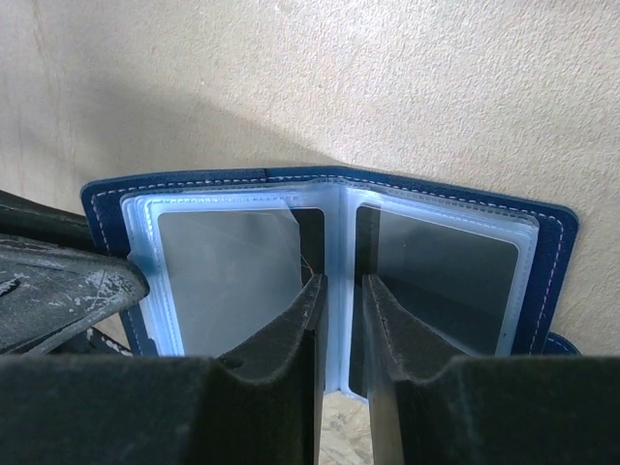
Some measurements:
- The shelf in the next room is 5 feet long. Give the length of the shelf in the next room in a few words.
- 5 feet
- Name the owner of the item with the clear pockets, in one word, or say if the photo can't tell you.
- Unknown
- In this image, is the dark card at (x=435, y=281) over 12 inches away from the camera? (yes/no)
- No
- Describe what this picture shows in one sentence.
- An open dark blue holder with white stitching and two clear plastic pockets lies on a pale beige surface, with black gripper fingers reaching in from the bottom of the view.
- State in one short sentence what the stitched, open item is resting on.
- It is resting on a pale beige surface.
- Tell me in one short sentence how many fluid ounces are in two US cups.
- Two US cups contain 16 US fluid ounces.
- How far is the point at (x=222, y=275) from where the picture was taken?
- 6.0 inches
